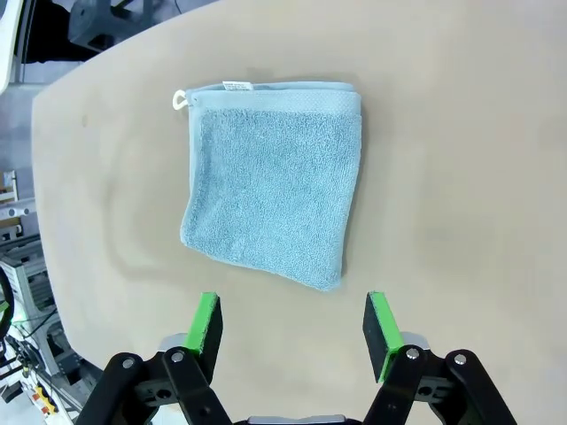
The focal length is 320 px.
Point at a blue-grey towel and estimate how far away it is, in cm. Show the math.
Position in the image: (275, 204)
Edge pixels: (267, 83), (267, 271)
Span in the image = 271 - 83 = 188 px
True span: about 18.5 cm
Distance from the camera = focal length * true span / span in the image = 320 * 18.5 / 188 = 31.5 cm
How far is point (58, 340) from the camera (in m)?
1.25
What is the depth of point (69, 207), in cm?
48.8
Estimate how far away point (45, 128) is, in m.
0.49
